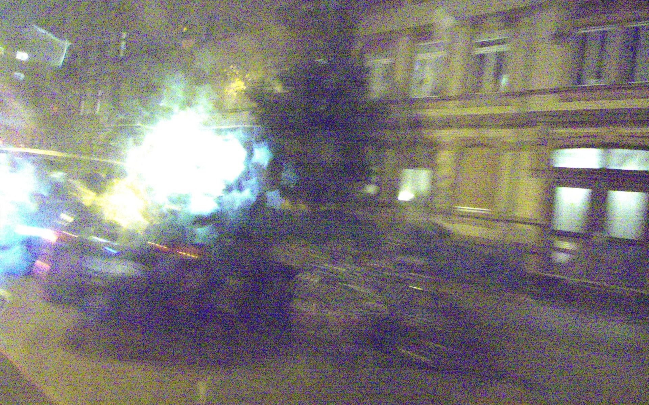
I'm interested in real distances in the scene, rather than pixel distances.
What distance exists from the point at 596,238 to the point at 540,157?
254 cm

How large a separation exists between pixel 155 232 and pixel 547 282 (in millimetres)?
8956

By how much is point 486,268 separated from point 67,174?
7867 millimetres

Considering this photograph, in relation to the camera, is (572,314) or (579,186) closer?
(572,314)

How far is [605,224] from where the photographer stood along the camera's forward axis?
9014mm

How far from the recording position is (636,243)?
8.65 metres

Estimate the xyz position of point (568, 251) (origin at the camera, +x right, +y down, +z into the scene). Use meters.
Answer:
(6.81, 1.07, 9.38)

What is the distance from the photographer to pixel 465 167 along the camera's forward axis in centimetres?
1084

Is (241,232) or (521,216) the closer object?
(241,232)

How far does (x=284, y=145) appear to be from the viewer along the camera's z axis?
9140mm

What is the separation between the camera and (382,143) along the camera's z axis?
12.2 meters

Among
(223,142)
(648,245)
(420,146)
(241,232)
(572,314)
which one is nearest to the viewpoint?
(241,232)

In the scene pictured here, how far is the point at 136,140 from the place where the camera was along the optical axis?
66.6 feet

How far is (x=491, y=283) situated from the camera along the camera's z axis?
22.1 ft

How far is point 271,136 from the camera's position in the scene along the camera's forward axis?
9.54 m

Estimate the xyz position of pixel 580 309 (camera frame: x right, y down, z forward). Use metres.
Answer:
(4.76, 1.77, 6.23)

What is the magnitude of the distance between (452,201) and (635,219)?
453 cm

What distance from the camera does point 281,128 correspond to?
10318 millimetres

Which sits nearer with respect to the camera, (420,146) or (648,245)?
(648,245)

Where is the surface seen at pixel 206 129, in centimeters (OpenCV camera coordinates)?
(-608, -403, 1691)

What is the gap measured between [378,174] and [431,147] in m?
2.28

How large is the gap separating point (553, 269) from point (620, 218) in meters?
2.06

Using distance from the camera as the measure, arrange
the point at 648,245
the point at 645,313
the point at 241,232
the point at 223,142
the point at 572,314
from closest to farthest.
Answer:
the point at 241,232 → the point at 572,314 → the point at 645,313 → the point at 648,245 → the point at 223,142
